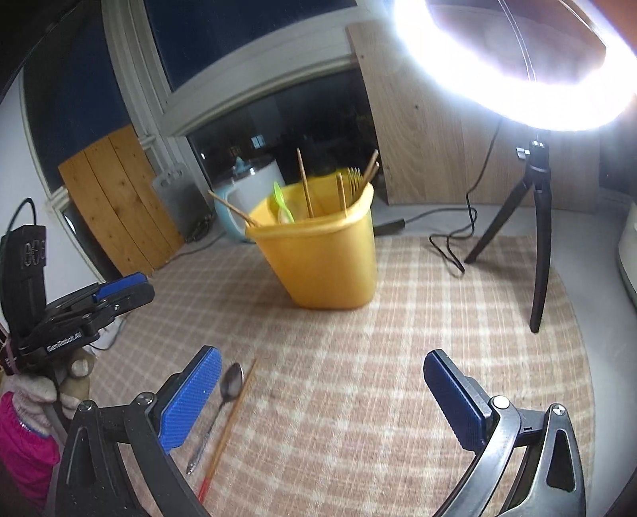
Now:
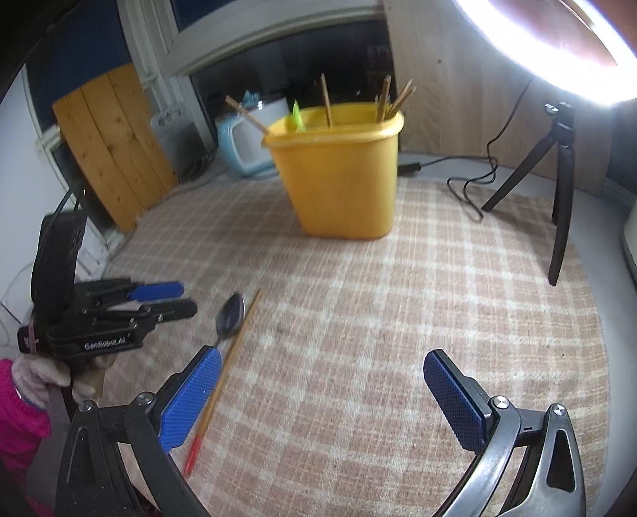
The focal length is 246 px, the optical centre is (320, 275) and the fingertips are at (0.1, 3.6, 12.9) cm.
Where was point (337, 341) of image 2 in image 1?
[319, 406]
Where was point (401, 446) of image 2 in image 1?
[372, 493]
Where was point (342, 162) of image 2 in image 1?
[318, 249]
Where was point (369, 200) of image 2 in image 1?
[346, 277]
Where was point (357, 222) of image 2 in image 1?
[339, 295]
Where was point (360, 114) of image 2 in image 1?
[337, 188]
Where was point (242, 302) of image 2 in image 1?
[241, 370]
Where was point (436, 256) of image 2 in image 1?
[414, 320]
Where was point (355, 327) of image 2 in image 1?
[335, 393]
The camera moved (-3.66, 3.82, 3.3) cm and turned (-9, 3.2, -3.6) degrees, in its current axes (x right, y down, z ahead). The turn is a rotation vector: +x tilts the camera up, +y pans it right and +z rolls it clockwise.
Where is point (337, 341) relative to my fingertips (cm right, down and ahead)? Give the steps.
In image 1: (319, 406)
Lens distortion: significant, but it mostly cancels in the depth
With the camera's turn undone = (319, 406) rotated by (9, -3.2, 3.6) degrees = (299, 359)
Disparity in x = 299 - 337 = -38 px
Pixels from centre = 299 - 320 = -21 px
Depth = (focal length × move right - pixels from centre × move ahead) / disparity = (246 × (-3.66) - (-21) × 3.3) / (-38) = (-900.36 - (-69.3)) / (-38) = -831.06 / (-38) = 21.9 cm
Right of the camera = (x - centre x) × depth / focal length = (337 - 320) × 21.9 / 246 = 1.5 cm
Down from the camera = (y - centre y) × depth / focal length = (341 - 275) × 21.9 / 246 = 5.9 cm
From the fingertips = (right, down, depth) - fingertips = (1.5, 5.9, 21.9) - (0.1, 3.6, 12.9) = (1.4, 2.3, 9.0) cm
Between the fingers? no
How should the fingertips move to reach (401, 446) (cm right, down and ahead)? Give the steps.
In image 1: (372, 493)
Lens distortion: too large to triangulate
Depth ≈ 14.5 cm
Right of the camera ≈ 6.2 cm
Down from the camera ≈ 12.9 cm
From the fingertips = (right, down, depth) - fingertips = (6.2, 12.9, 14.5) - (0.1, 3.6, 12.9) = (6.1, 9.3, 1.6) cm
Between the fingers? no
